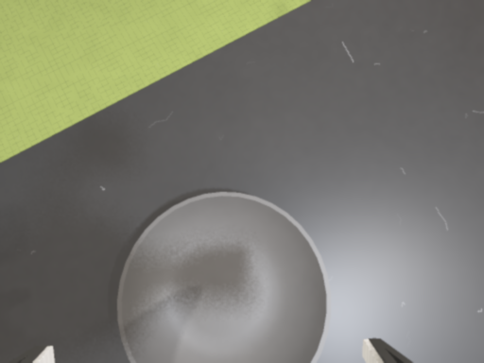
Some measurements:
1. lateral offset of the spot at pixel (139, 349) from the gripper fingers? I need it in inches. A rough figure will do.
Left 2 inches.
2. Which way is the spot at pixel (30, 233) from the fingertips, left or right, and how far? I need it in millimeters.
Left 159 millimeters.
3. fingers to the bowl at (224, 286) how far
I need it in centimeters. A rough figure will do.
13 centimeters.
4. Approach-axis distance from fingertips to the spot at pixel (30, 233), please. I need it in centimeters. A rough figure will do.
15 centimeters.
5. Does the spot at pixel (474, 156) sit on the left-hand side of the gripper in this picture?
No.
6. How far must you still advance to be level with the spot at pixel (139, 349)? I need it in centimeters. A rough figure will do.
9 centimeters.
